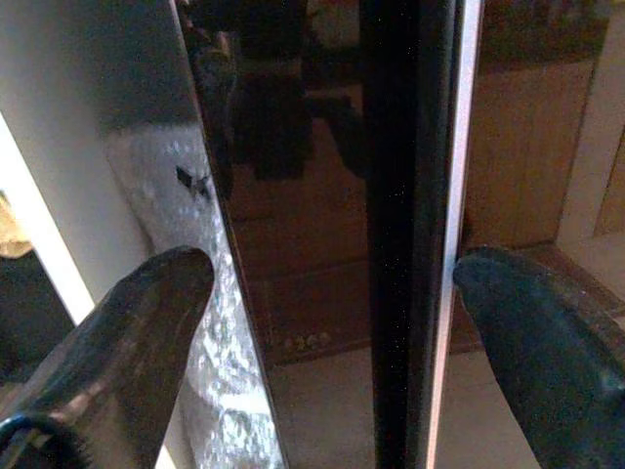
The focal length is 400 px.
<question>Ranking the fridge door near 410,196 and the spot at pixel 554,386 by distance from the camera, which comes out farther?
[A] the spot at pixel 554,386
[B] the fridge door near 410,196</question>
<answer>B</answer>
